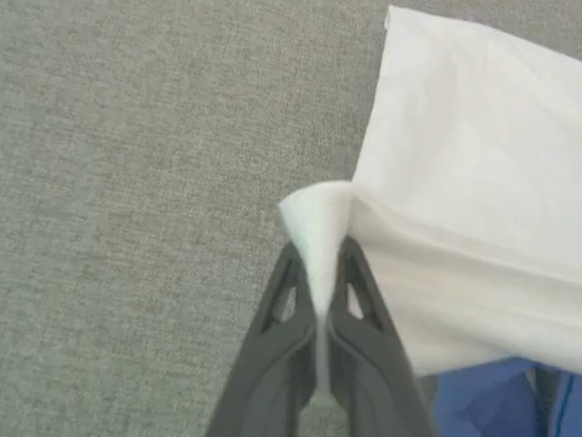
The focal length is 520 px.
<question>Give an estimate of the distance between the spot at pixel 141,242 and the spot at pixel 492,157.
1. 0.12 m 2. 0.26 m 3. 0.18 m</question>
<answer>1</answer>
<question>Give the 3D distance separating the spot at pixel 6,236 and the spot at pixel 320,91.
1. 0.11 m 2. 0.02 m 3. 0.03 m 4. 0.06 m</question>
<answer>1</answer>
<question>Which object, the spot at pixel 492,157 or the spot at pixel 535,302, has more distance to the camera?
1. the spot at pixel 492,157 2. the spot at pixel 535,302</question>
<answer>1</answer>
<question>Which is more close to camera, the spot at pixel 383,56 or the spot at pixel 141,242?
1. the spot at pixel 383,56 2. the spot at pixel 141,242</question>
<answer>2</answer>
